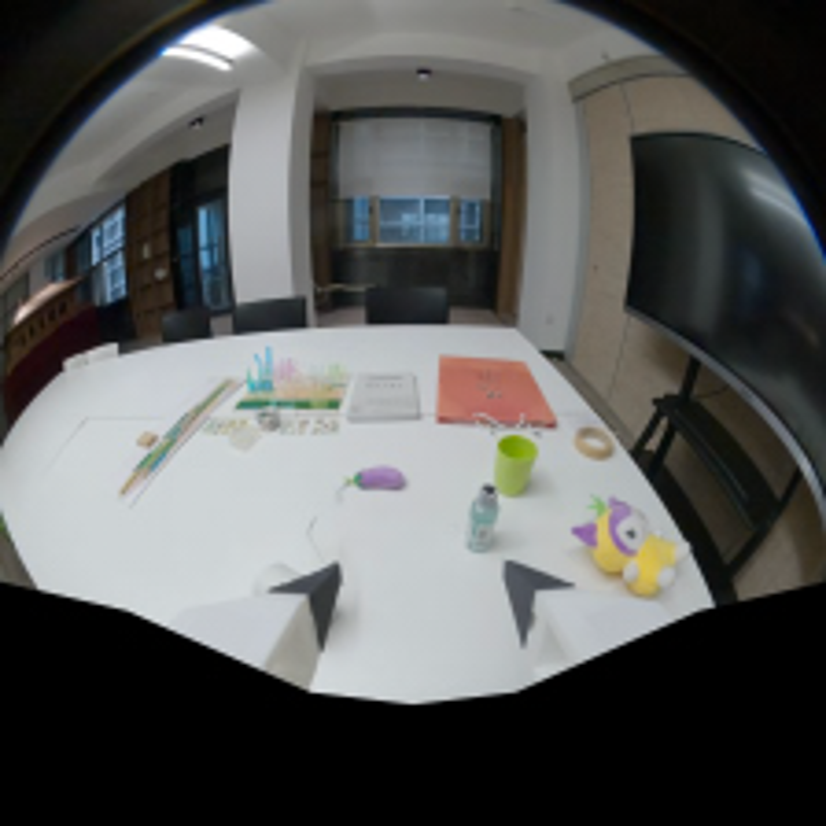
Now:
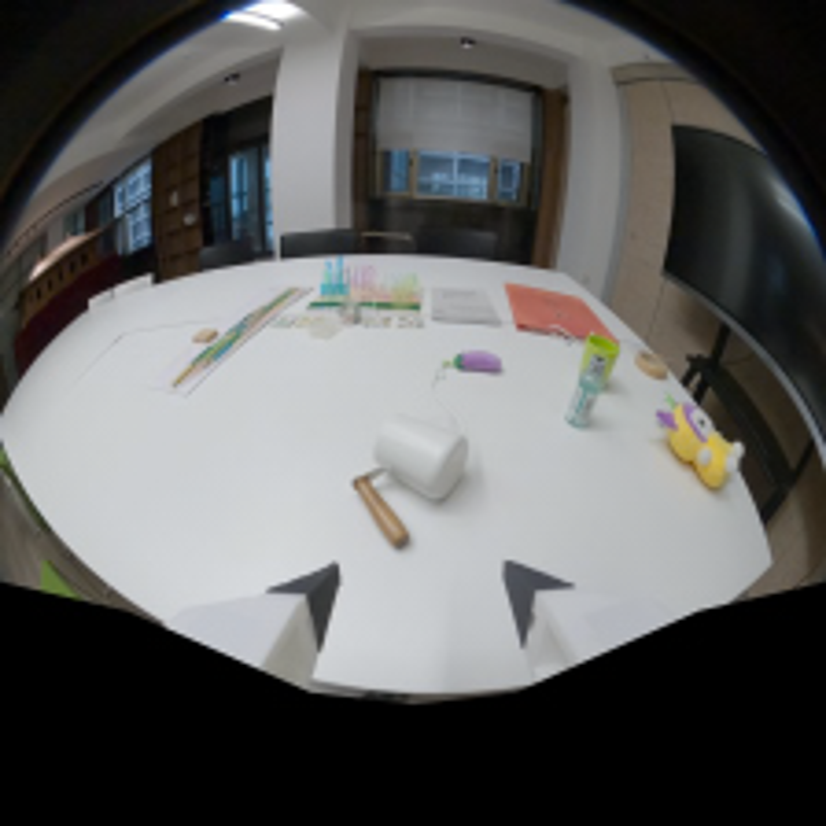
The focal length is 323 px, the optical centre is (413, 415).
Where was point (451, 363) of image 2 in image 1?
[352, 481]
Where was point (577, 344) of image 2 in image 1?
[502, 434]
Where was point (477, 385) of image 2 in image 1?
[375, 506]
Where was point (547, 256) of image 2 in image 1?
[511, 298]
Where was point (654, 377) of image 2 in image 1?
[595, 458]
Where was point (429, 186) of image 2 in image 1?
[392, 233]
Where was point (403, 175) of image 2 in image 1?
[366, 223]
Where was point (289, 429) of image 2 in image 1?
[201, 557]
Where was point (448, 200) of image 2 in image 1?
[411, 248]
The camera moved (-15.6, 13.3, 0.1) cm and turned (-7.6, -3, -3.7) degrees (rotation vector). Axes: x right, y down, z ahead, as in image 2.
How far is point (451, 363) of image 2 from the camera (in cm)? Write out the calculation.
Same point in image 1: (352, 481)
Lens distortion: small
Without the rotation = (352, 481) rotated by (7.6, 3, 3.7) degrees = (368, 434)
Parallax in x = 368 - 451 = -83 px
Pixels from centre = 368 - 413 = -45 px
Depth = (focal length * move right - pixels from centre * move ahead) / parallax = (323 * (-15.6) - (-45) * 0.1) / (-83) = (-5038.8 - (-4.5)) / (-83) = -5034.3 / (-83) = 60.7 cm
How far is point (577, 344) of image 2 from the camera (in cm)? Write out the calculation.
Same point in image 1: (502, 434)
Lens distortion: too large to triangulate
Estimated depth: about 70.9 cm
